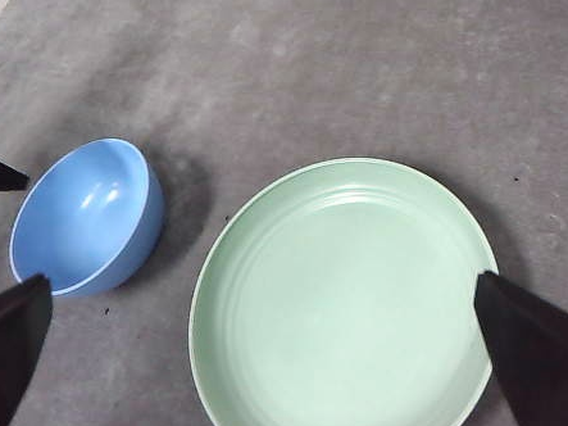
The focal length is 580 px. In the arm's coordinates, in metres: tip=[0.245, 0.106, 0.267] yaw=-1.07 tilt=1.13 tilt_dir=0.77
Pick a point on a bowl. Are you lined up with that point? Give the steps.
Bowl: at (86, 217)
Going straight down, the gripper lands: below the image
Offset right in the image ≈ -0.293 m
Offset up in the image ≈ 0.223 m
Image right, in the arm's axes = (cos(yaw), sin(yaw)) = (cos(-1.07), sin(-1.07)) = (0.480, -0.877)
Image up, in the arm's axes = (-sin(yaw), cos(yaw)) = (0.877, 0.480)
Move = offset right · image right + offset up · image up = -0.293 · (0.480, -0.877) + 0.223 · (0.877, 0.480) = (0.055, 0.364) m
Target = tip + move = (0.245, 0.106) + (0.055, 0.364) = (0.300, 0.470) m
Distance to move = √(0.055² + 0.364²) = 0.368 m
Lined up (within 0.02 m)? 0.368 ≥ 0.02, so no
